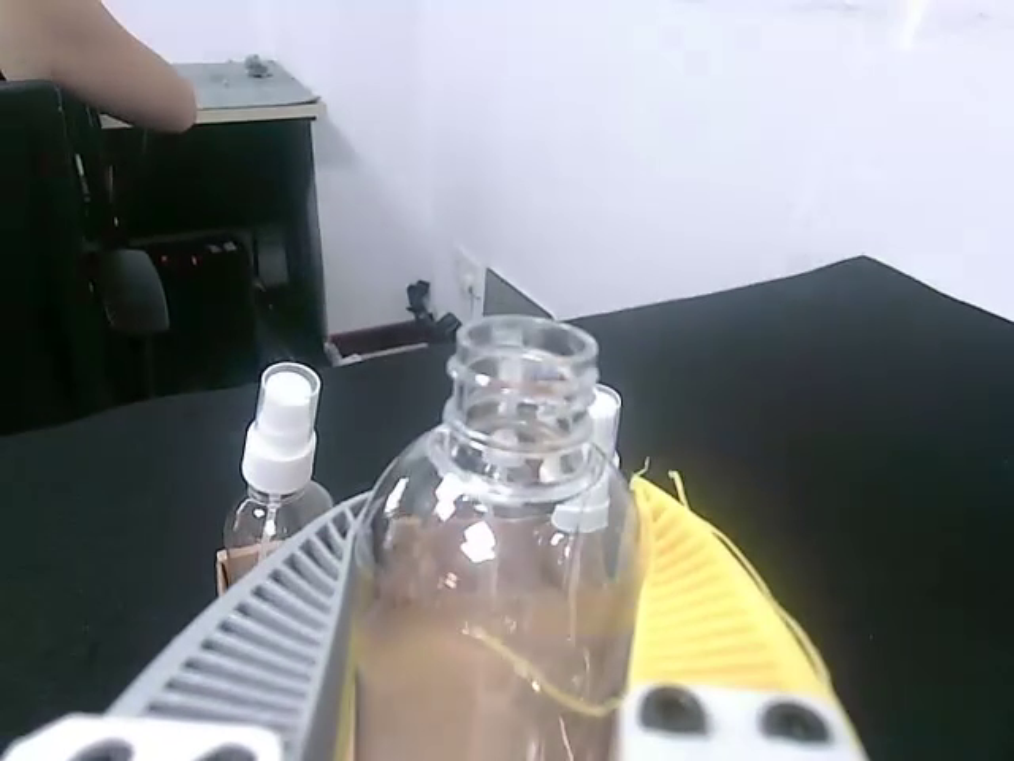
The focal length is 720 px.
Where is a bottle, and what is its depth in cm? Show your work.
Position in the image: (491, 646)
Edge pixels: (357, 539), (639, 539)
Size in the image = 639 − 357 = 282 px
True size ≈ 4.0 cm
Distance = focal length × true size / size in the image = 720 × 4.0 / 282 = 10.2 cm
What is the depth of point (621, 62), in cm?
109.5
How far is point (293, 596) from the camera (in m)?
0.10
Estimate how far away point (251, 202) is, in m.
1.85
